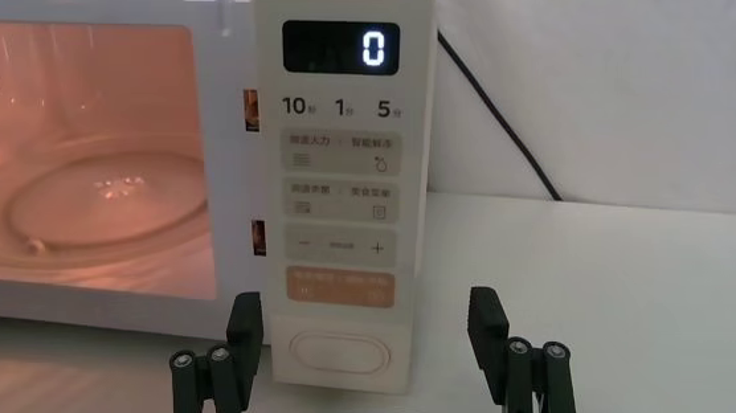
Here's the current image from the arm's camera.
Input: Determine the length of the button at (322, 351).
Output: 0.056 metres.
